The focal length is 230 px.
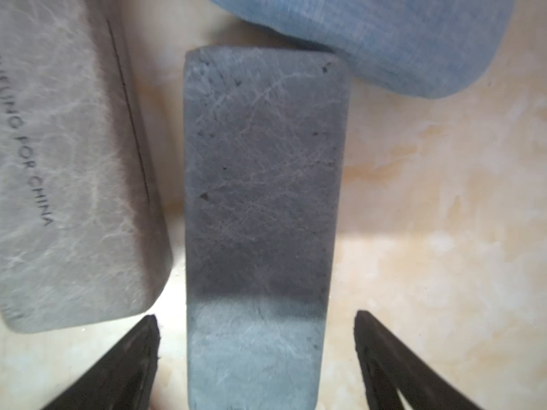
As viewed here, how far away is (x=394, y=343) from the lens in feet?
0.26

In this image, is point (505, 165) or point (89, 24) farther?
point (505, 165)

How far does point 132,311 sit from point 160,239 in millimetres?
32

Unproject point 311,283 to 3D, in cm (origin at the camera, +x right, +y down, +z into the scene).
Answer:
(1.7, 3.3, 10.6)

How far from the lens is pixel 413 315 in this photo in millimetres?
156

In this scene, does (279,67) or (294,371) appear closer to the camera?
(279,67)

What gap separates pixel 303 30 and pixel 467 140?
0.380 ft

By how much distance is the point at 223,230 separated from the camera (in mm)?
95

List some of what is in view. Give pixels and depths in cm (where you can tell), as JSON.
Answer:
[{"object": "dark grey glasses case", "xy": [257, 213]}, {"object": "blue fabric case", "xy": [385, 35], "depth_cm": 9.4}, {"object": "marbled beige worktop", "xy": [457, 213], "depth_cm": 14.9}]

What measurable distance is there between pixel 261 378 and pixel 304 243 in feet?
0.21

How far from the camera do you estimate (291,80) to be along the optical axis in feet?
0.30

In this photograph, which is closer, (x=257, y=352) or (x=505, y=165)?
(x=257, y=352)

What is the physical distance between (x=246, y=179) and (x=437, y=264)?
0.438 ft

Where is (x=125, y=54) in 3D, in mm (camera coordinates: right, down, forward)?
(-70, -66, 101)

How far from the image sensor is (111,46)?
0.09 metres

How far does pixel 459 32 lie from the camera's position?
0.328 ft

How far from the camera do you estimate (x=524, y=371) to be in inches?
6.99

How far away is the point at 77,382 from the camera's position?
59mm
